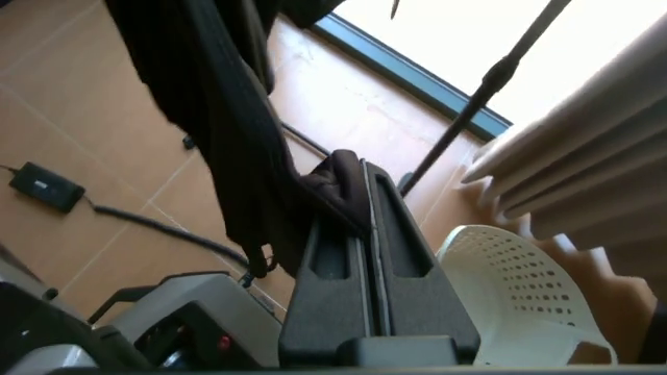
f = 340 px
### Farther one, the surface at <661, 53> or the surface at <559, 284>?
The surface at <559, 284>.

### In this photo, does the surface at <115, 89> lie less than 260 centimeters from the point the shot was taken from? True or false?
True.

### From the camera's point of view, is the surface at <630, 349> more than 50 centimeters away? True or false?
True.

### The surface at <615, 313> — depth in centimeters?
113.3 centimeters.

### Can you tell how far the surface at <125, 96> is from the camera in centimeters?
126.2 centimeters.

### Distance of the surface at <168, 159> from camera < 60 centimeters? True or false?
False.

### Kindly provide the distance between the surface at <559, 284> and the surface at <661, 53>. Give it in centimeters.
57.8 centimeters.

